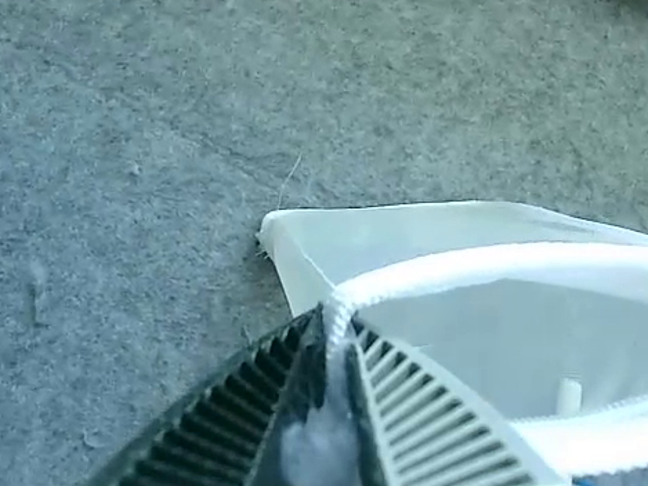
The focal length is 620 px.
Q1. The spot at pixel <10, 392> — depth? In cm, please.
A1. 30.3cm

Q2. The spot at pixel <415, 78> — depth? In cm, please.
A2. 37.7cm

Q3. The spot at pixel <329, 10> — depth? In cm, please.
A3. 38.7cm

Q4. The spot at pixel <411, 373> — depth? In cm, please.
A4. 10.7cm

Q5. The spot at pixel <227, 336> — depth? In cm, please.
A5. 31.7cm

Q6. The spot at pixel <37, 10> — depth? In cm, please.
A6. 37.0cm

